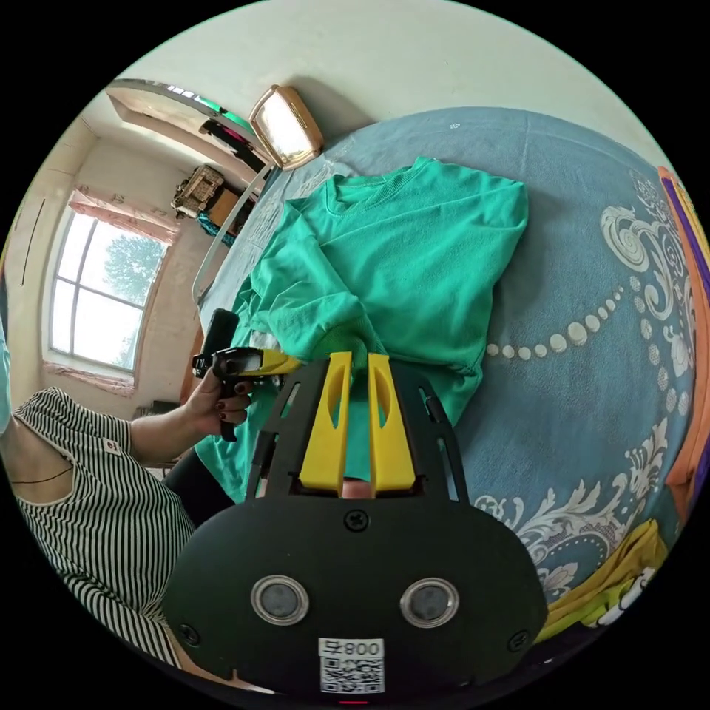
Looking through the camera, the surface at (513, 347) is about 0.16 m away.
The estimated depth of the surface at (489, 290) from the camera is 0.16 m.
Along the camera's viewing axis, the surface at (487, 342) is 0.17 m out.
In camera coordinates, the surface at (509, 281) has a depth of 0.17 m.
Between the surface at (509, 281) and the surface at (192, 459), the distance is 0.71 m.
